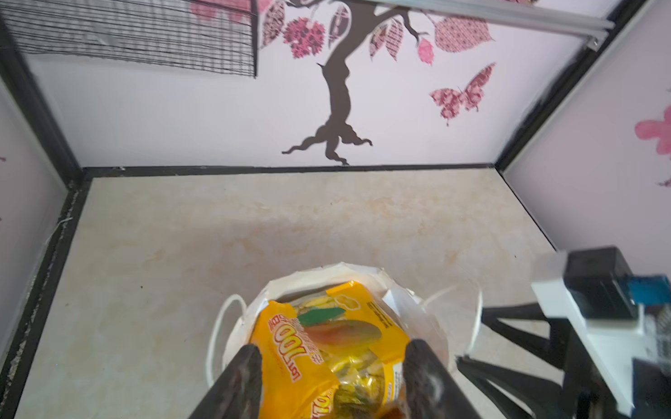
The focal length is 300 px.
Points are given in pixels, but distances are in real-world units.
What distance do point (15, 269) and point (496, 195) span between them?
1092 mm

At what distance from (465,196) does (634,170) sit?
361mm

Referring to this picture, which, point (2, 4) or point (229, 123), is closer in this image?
point (2, 4)

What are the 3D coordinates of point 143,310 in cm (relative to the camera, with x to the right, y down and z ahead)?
(-32.7, 15.8, 52.1)

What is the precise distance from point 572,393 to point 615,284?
3.39 inches

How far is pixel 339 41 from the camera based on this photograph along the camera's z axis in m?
0.60

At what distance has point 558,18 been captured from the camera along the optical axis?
2.099ft

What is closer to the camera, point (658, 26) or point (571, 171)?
point (658, 26)

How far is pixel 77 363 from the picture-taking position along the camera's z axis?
463 mm

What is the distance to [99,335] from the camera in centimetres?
48.8

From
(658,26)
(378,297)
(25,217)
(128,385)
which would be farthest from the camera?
(658,26)

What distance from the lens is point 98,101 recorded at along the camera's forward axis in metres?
0.57

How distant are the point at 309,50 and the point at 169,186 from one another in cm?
41.3

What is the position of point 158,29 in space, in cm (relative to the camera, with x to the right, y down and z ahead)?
(-30.4, -29.0, 49.8)

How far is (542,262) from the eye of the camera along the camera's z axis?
21.1cm

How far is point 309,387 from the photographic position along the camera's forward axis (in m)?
0.29

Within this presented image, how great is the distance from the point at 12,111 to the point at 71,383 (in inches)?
16.72

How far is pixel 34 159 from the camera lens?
550 mm

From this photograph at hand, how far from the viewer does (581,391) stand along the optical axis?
21.1 cm

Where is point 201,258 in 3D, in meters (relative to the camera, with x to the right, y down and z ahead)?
(-0.262, 0.087, 0.594)

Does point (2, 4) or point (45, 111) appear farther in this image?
point (45, 111)

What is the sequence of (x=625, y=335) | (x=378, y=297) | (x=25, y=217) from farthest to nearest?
(x=25, y=217), (x=378, y=297), (x=625, y=335)

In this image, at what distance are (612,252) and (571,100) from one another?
2.758 feet
